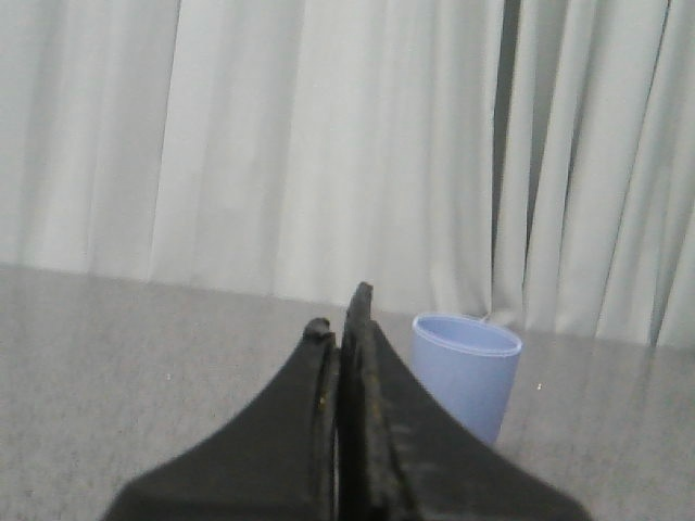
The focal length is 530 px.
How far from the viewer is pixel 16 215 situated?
0.778m

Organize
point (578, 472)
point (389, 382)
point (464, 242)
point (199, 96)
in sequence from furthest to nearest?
point (464, 242) → point (199, 96) → point (578, 472) → point (389, 382)

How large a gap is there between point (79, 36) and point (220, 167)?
0.853ft

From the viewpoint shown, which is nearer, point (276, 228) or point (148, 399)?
point (148, 399)

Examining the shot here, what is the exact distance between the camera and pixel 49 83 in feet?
2.469

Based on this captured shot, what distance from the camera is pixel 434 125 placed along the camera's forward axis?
79.0cm

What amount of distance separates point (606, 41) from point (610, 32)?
0.015 m

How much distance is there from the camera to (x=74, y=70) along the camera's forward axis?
753mm

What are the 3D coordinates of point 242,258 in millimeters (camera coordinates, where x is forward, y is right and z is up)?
(808, -161, -34)

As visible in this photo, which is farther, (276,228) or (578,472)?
(276,228)

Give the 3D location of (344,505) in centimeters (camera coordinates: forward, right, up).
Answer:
(8.7, -0.1, -4.4)

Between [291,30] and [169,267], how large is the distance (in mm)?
391

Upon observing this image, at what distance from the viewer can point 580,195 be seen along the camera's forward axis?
0.834 m

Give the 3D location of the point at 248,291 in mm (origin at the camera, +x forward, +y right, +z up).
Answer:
(816, -154, -84)

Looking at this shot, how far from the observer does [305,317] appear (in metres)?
0.743

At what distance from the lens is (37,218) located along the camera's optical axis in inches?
30.71

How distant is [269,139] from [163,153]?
155 millimetres

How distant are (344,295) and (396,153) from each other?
0.762 feet

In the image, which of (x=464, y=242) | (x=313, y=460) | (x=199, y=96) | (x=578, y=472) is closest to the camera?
(x=313, y=460)

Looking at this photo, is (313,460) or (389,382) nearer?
(313,460)

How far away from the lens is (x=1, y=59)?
0.742 meters

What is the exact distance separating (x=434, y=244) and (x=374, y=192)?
0.126m

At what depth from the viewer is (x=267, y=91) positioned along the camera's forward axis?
2.549 ft
